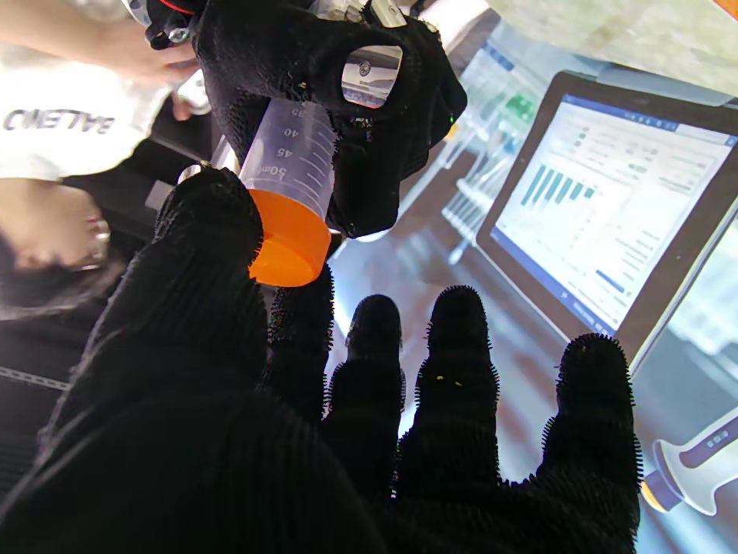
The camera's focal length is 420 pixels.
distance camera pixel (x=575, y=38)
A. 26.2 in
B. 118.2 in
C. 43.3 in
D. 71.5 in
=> A
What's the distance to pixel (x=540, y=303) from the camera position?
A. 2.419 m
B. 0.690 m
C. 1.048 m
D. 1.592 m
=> B
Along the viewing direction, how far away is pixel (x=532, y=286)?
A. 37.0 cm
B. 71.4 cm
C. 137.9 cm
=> B
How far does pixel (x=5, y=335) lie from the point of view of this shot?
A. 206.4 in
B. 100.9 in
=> B
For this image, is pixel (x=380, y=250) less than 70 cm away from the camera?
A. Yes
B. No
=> B
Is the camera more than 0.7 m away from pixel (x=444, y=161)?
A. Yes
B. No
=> A
